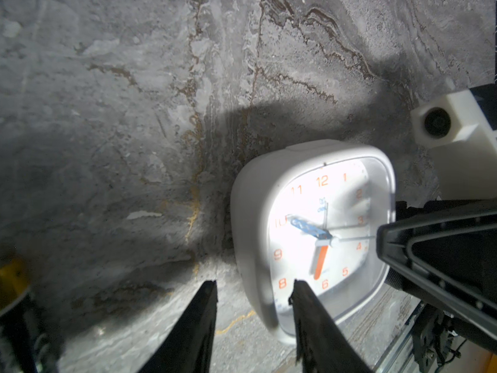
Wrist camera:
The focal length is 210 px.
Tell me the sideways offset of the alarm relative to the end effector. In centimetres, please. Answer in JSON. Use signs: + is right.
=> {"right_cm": 3.8}
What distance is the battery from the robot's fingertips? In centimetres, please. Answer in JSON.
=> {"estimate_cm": 8.6}
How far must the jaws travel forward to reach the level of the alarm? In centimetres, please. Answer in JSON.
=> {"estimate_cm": 5.5}
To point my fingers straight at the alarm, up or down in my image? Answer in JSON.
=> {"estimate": "up"}
